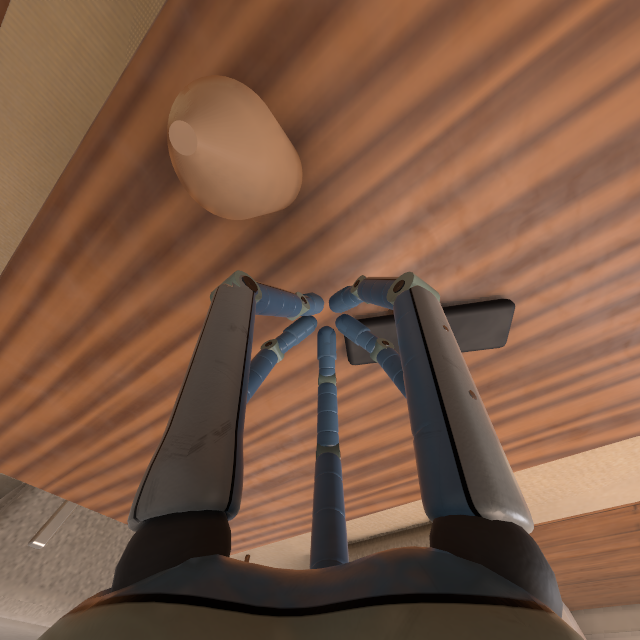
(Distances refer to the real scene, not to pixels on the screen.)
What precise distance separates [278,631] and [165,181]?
0.889ft

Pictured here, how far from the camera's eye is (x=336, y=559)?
0.270ft

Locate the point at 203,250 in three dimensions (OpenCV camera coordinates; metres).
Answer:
(-0.118, -0.071, 0.228)

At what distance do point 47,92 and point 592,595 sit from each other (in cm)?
453.8

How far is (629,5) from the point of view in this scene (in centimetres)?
14.5

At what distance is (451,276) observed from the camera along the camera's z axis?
233mm

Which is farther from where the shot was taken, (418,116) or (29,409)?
(29,409)

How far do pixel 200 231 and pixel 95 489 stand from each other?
0.621m

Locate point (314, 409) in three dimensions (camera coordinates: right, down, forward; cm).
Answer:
(-0.8, 13.3, 33.5)

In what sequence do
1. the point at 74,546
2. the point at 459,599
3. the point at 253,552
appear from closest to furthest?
1. the point at 459,599
2. the point at 74,546
3. the point at 253,552

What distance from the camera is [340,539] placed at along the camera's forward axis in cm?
8.9

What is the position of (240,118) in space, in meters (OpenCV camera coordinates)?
(-0.034, -0.086, 0.096)

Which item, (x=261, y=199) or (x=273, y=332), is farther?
(x=273, y=332)

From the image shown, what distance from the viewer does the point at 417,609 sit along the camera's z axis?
0.82 inches

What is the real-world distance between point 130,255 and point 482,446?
310mm

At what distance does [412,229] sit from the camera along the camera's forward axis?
0.213 meters

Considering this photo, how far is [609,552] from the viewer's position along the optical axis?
1578 mm

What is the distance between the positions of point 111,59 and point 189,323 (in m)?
0.647

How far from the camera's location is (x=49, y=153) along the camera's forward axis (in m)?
0.551

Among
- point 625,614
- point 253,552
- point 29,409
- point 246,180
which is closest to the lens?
point 246,180

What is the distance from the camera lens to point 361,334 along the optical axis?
6.19 inches

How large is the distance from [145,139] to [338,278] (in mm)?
202
